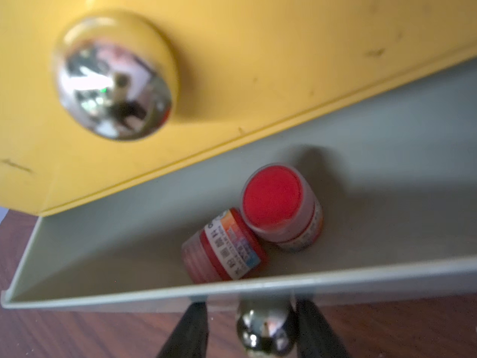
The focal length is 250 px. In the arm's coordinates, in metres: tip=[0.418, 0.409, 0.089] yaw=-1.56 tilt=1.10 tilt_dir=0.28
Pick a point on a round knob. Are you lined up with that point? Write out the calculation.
Round knob: at (116, 76)
Where the gripper would land if it went straight down: (239, 317)
Error right in the image ≈ 0.017 m (measured in the arm's xy plane; from this camera angle, the point appears left of the landing spot)
Error up in the image ≈ 0.028 m
Image right, in the arm's axes = (cos(yaw), sin(yaw)) = (cos(-1.56), sin(-1.56)) = (0.011, -1.000)
Image up, in the arm's axes = (-sin(yaw), cos(yaw)) = (1.000, 0.011)
Move = error right · image right + error up · image up = 0.017 · (0.011, -1.000) + 0.028 · (1.000, 0.011) = (0.028, -0.017) m
Goal = tip + move = (0.418, 0.409) + (0.028, -0.017) = (0.446, 0.392) m
Length of the move = √(0.028² + (-0.017)²) = 0.033 m
Lined up (within 0.02 m)? 0.033 ≥ 0.02, so no
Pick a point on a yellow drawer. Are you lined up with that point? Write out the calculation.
Yellow drawer: at (295, 30)
Where the gripper would land if it went straight down: (239, 317)
Error right in the image ≈ 0.046 m
Error up in the image ≈ 0.039 m
Image right, in the arm's axes = (cos(yaw), sin(yaw)) = (cos(-1.56), sin(-1.56)) = (0.011, -1.000)
Image up, in the arm's axes = (-sin(yaw), cos(yaw)) = (1.000, 0.011)
Move = error right · image right + error up · image up = 0.046 · (0.011, -1.000) + 0.039 · (1.000, 0.011) = (0.040, -0.046) m
Goal = tip + move = (0.418, 0.409) + (0.040, -0.046) = (0.458, 0.363) m
Length of the move = √(0.040² + (-0.046)²) = 0.061 m
Lined up (within 0.02 m)? 0.061 ≥ 0.02, so no
